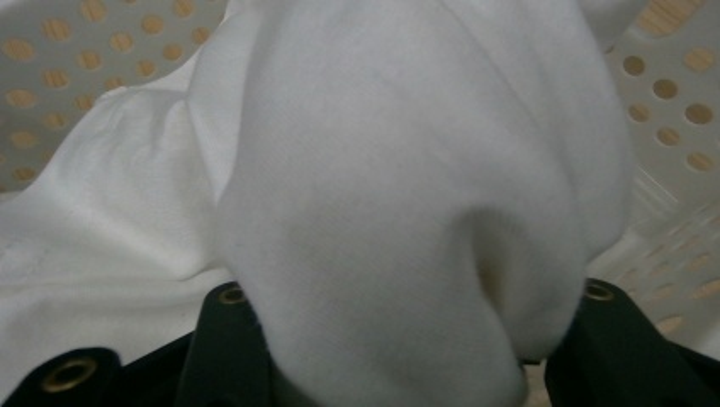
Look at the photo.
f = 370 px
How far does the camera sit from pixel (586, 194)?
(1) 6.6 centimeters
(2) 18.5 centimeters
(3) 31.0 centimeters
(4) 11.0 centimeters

(1) 6.6 centimeters

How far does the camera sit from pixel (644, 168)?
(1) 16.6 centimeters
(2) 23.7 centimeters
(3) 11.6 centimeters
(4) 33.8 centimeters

(1) 16.6 centimeters

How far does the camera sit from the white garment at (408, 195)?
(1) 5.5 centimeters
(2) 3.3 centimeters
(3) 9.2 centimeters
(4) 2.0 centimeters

(1) 5.5 centimeters

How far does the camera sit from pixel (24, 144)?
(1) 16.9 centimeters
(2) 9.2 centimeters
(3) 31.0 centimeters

(1) 16.9 centimeters

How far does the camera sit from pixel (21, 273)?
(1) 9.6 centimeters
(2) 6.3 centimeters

(1) 9.6 centimeters

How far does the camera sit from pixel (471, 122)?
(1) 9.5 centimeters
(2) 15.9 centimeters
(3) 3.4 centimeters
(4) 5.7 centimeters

(4) 5.7 centimeters

